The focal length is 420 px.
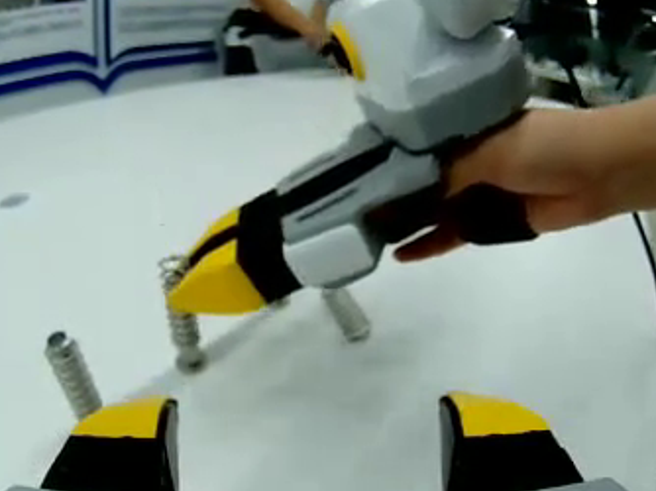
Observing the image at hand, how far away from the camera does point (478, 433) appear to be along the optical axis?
87 mm

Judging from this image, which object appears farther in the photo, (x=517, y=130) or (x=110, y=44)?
(x=110, y=44)

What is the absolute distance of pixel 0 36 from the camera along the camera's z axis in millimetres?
1343

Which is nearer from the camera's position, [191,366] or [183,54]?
[191,366]

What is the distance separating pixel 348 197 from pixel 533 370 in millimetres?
165

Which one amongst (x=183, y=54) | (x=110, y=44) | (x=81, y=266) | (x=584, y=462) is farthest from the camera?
(x=183, y=54)

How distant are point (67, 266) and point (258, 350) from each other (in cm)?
17.9

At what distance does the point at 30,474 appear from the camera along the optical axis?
136 mm

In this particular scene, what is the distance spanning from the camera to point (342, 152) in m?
0.20

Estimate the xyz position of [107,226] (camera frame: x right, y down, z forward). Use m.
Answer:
(-0.204, -0.014, 0.348)

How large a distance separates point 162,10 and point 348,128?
2.02 m

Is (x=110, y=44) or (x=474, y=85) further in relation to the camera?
(x=110, y=44)

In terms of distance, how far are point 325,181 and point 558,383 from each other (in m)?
0.18

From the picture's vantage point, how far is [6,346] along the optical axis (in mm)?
201

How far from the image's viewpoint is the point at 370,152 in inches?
7.48

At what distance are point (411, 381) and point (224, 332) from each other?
0.375ft

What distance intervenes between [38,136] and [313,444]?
0.74 m

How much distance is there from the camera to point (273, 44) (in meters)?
1.41

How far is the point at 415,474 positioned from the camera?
169mm

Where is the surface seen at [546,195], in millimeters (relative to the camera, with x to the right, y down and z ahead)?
(100, -21, 170)

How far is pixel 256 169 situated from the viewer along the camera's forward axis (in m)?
0.50

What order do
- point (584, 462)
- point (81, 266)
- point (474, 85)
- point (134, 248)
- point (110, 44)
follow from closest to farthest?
1. point (474, 85)
2. point (584, 462)
3. point (81, 266)
4. point (134, 248)
5. point (110, 44)

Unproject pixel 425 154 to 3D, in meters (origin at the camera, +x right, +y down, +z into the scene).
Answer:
(0.037, -0.034, 0.150)
